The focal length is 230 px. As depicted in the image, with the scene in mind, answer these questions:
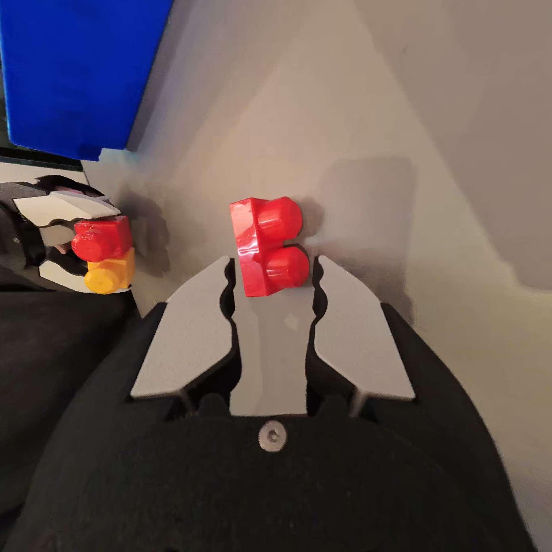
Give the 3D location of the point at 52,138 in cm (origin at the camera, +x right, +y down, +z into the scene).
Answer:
(-23.0, -14.1, 23.8)

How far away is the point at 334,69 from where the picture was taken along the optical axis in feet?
0.42

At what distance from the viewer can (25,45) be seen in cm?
16.9

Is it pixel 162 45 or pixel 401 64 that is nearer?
pixel 401 64

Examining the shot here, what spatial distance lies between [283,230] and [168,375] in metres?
0.10

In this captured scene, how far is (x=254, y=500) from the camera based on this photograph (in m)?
0.04

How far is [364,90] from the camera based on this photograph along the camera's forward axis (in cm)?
12.1

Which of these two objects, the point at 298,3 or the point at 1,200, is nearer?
the point at 298,3

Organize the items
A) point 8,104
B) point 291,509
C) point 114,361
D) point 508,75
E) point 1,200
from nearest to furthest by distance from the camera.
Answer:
point 291,509
point 114,361
point 508,75
point 8,104
point 1,200

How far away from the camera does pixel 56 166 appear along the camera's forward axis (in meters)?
1.76

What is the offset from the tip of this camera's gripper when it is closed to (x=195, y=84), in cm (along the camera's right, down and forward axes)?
(-6.8, -15.3, 5.4)

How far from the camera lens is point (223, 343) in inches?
2.93

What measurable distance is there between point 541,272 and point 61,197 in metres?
0.33

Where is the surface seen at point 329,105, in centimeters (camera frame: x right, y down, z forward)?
(3.1, -9.9, 13.4)

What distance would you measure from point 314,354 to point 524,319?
0.326 feet

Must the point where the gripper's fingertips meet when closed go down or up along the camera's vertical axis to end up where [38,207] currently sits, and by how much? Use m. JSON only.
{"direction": "up", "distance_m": 0.053}

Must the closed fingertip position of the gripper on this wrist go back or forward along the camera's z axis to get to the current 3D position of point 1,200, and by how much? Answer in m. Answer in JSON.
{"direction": "forward", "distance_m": 0.071}

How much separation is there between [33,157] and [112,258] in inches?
62.77

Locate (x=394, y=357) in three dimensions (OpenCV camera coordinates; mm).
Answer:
(36, 25, 71)

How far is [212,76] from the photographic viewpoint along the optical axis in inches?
7.26

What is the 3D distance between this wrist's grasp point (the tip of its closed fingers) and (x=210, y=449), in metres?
0.11

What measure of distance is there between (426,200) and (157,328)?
5.19 inches

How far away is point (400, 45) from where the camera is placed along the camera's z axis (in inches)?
4.27

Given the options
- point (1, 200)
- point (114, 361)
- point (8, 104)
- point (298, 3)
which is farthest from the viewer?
point (1, 200)

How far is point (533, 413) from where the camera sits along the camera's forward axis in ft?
0.34

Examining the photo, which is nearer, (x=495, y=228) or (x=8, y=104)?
(x=495, y=228)

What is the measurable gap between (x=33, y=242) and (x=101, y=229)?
0.327ft
